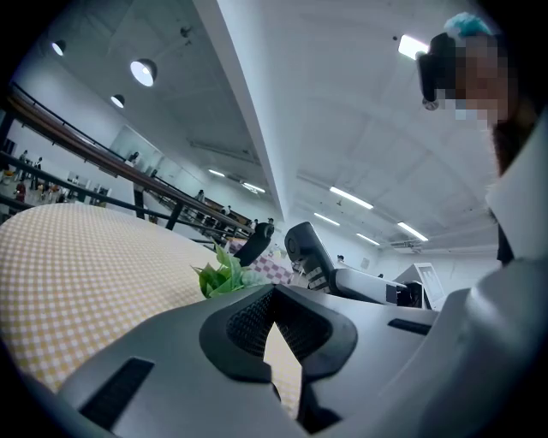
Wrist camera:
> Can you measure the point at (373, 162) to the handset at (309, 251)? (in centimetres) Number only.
369
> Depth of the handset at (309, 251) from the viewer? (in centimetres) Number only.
16
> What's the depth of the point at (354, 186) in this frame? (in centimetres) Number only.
366
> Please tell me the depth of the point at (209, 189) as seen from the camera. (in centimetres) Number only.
640
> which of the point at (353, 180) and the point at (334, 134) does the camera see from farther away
point at (353, 180)
